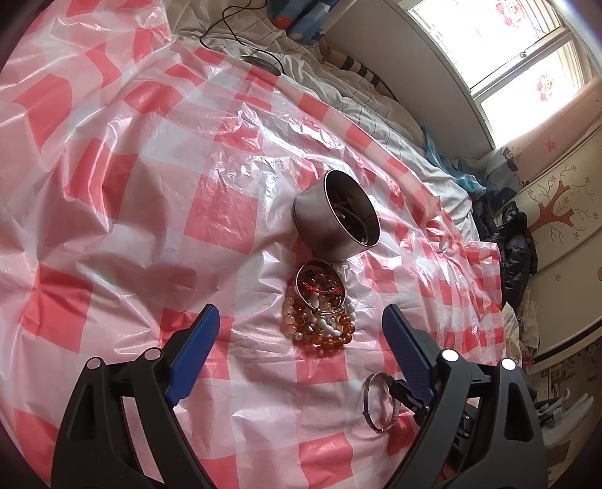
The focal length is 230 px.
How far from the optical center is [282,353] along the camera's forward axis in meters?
0.169

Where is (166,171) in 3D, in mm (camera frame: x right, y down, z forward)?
(-102, -57, 152)

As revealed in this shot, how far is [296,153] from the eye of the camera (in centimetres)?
29.4

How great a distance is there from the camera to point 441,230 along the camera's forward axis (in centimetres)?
58.3

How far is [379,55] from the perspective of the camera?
680mm

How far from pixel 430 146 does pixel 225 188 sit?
40.14 inches

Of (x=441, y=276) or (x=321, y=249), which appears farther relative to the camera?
(x=441, y=276)

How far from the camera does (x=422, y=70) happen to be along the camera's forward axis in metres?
0.702

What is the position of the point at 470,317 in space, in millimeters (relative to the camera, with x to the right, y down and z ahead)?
(414, 175, 429)

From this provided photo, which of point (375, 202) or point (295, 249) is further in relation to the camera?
point (375, 202)

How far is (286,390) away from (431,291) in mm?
301

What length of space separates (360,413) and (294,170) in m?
0.279

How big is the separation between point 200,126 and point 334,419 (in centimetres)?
30.6

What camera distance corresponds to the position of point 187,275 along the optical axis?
14.6 cm

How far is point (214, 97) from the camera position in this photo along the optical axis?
239 mm

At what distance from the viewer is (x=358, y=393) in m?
0.187

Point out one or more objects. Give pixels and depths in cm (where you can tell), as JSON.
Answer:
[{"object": "round metal tin", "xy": [327, 229], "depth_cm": 22.7}, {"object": "silver bangle", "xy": [376, 404]}, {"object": "black cable", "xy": [225, 15]}, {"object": "red-and-white checked plastic sheet", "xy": [150, 210], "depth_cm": 13.9}]

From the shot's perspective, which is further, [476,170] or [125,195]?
[476,170]
